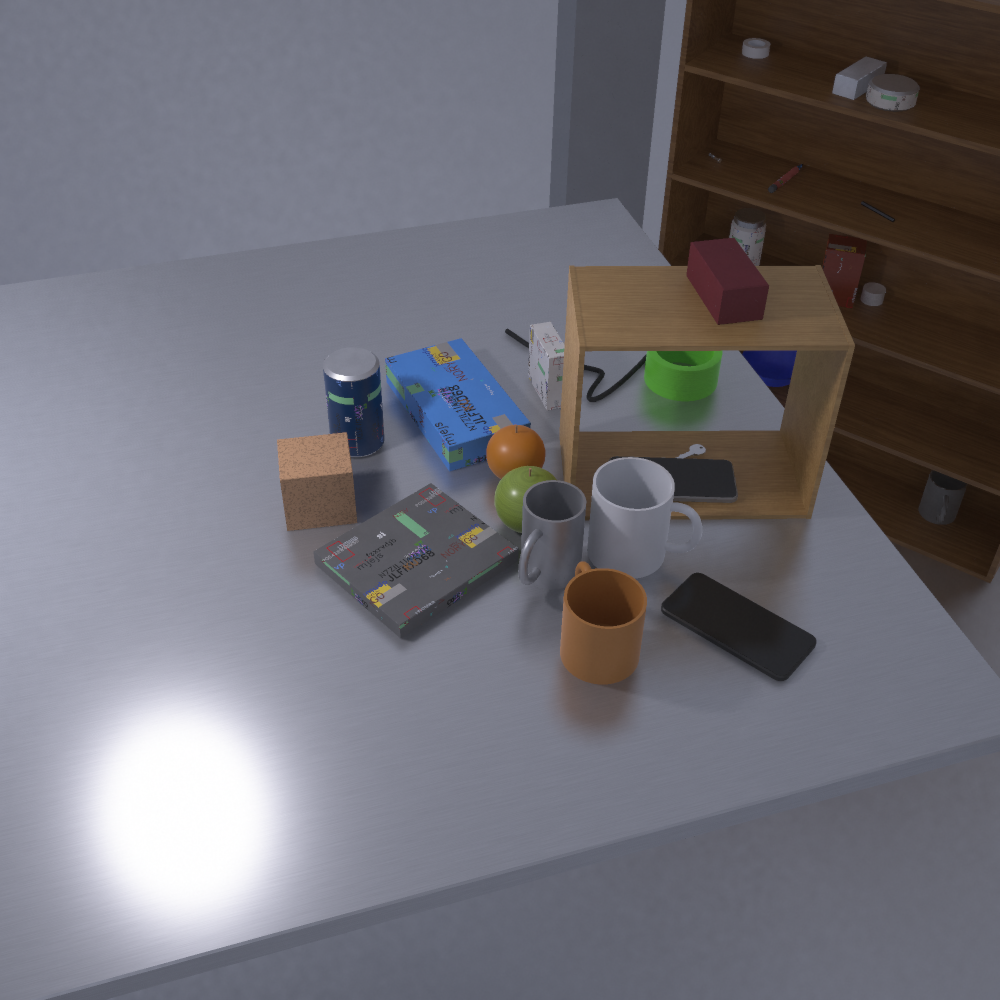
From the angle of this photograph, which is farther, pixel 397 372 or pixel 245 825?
pixel 397 372

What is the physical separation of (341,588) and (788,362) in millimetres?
1577

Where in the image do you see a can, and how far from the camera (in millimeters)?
(355, 399), 1393 millimeters

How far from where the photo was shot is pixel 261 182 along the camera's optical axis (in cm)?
369.6

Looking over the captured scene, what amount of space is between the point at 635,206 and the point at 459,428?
80.93 inches

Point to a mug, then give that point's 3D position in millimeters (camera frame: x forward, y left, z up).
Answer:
[602,607], at (1237, -106, -111)

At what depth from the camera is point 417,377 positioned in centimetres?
151.4

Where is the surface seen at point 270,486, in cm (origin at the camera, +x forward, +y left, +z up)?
(141.5, 27.1, 1.6)

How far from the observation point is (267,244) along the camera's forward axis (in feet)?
11.213

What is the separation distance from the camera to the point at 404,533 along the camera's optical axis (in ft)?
4.356

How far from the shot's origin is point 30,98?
4.130 m

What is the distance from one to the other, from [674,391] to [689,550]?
1.019ft

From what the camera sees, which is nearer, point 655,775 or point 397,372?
point 655,775

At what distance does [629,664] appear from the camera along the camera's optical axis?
1193 mm

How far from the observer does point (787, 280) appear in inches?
51.81

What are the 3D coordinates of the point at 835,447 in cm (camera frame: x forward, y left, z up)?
(272.2, -76.3, 11.9)

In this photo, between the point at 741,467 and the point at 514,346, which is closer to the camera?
the point at 741,467

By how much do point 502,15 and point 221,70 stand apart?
1171 mm

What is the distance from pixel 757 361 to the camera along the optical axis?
2603mm
